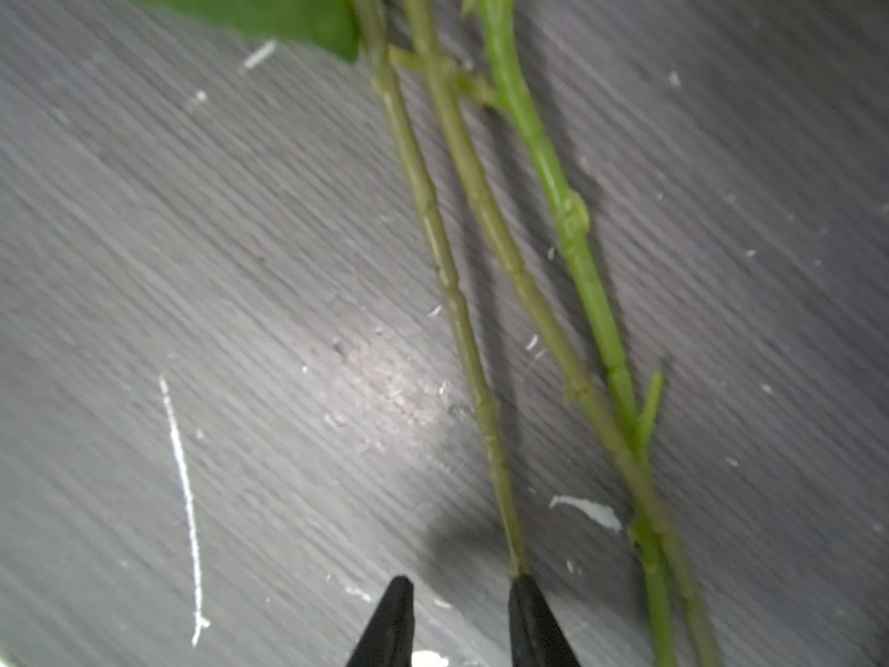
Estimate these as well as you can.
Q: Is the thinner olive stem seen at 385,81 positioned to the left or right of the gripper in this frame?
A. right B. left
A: B.
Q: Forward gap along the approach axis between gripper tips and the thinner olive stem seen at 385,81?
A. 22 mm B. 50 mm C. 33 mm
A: C.
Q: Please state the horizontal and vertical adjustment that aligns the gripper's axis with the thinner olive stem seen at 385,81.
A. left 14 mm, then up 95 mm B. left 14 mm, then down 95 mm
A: A.
